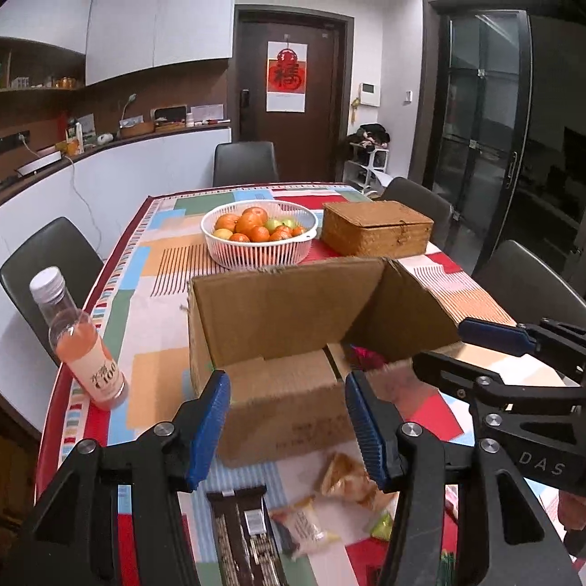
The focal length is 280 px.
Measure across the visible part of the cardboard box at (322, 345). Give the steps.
True size ≈ 19.5 cm
Edge pixels: (310, 263), (337, 443)
Apparent size = √((337 - 310)² + (443 - 263)²) = 182 px
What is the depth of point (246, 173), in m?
1.520
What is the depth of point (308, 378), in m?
0.354
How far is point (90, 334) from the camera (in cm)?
25.4
